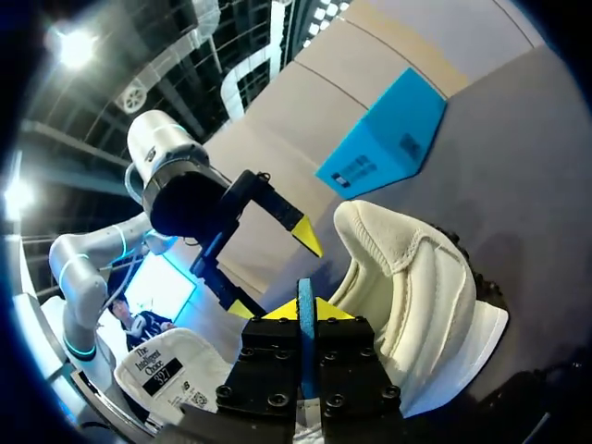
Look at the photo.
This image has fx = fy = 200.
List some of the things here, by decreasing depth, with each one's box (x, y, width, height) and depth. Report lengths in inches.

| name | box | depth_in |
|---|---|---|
| bright monitor screen | [125, 253, 70, 68] | 58.5 |
| blue box | [316, 68, 131, 131] | 11.8 |

